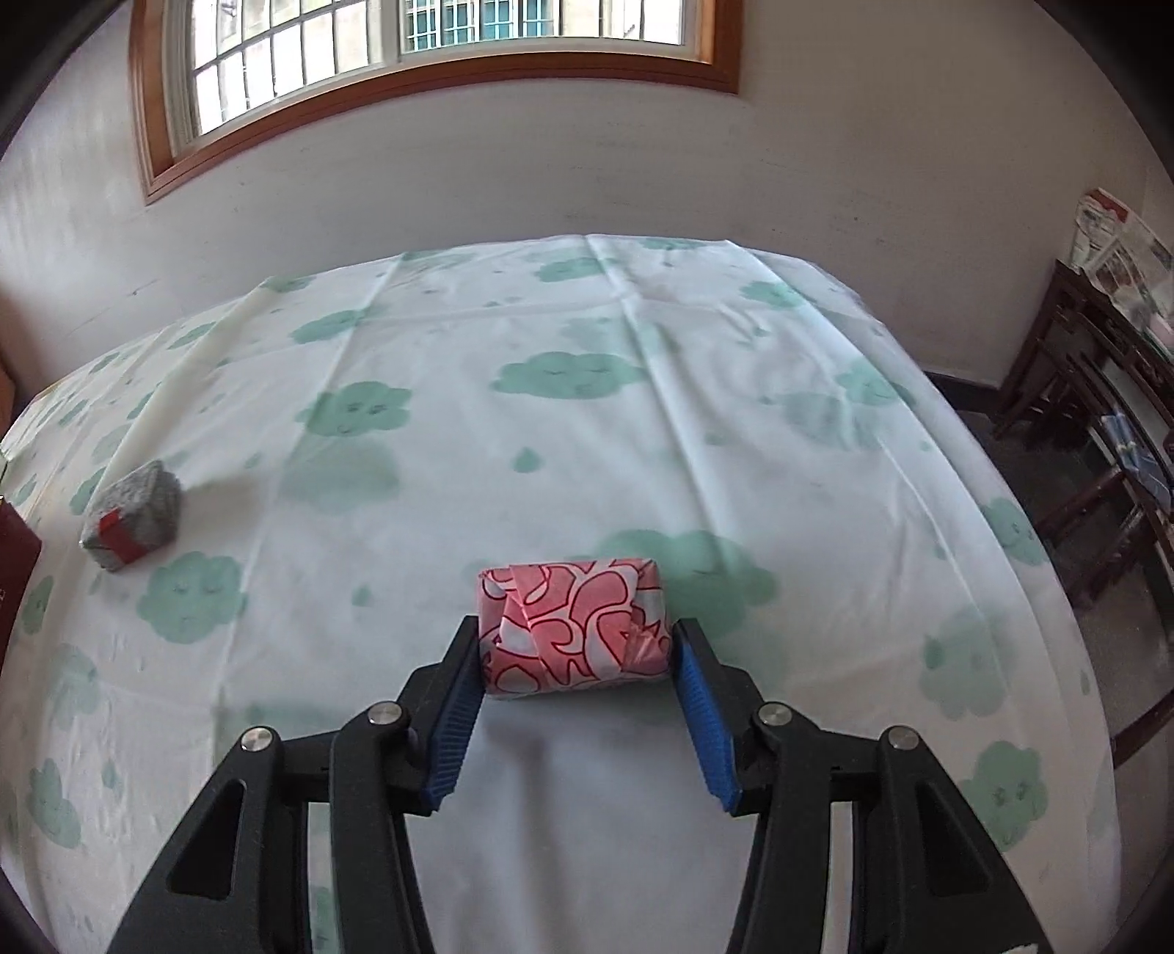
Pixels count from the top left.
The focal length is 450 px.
### what length is the pink-and-white patterned block
Use inches.
1.8

### Measure the width of the pink-and-white patterned block from the image. Use inches.
1.2

### What is the distance between the camera and the pink-and-white patterned block? Use inches.
4.1

